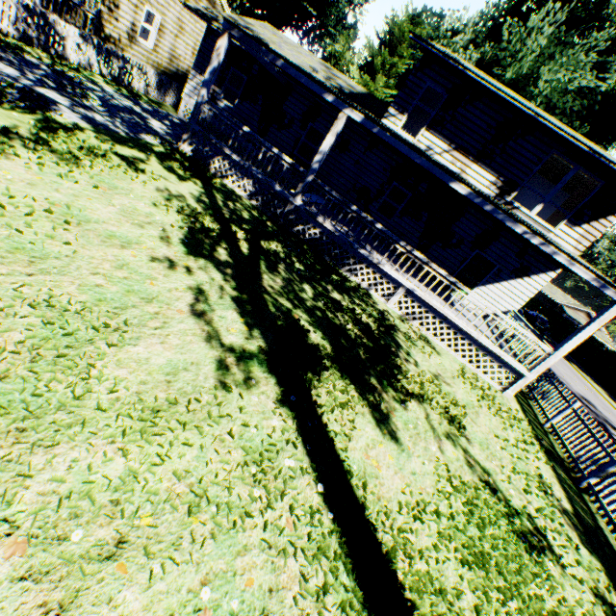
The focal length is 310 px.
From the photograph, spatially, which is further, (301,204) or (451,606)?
(301,204)

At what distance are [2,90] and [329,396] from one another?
33.4 feet

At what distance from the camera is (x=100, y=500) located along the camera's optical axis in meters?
2.51

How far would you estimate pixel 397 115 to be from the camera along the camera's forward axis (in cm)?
1366

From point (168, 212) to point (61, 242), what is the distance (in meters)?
3.03

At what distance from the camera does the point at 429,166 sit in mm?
9430

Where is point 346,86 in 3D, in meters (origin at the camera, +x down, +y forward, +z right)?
(-12.21, 16.95, 2.15)

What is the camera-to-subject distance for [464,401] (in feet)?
27.0

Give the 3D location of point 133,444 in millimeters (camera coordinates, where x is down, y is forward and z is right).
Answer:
(1310, 2963, -1681)

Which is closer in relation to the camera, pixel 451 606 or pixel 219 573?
pixel 219 573

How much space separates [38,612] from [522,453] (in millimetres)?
9262

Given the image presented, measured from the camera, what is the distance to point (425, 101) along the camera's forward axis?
44.0ft

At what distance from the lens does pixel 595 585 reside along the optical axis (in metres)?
5.14

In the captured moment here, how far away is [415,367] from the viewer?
8.21m

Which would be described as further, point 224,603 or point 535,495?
point 535,495

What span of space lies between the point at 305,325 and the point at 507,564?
494 centimetres

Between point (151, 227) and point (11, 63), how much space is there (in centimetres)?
844

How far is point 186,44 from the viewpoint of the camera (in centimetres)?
1855

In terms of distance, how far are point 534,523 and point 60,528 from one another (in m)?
7.26

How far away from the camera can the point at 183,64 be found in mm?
19234

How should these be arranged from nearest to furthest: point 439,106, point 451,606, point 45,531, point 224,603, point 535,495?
point 45,531 < point 224,603 < point 451,606 < point 535,495 < point 439,106

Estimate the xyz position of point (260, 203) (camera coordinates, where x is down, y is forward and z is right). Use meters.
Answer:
(-3.97, 11.70, -1.81)

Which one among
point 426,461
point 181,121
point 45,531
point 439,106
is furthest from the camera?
point 181,121
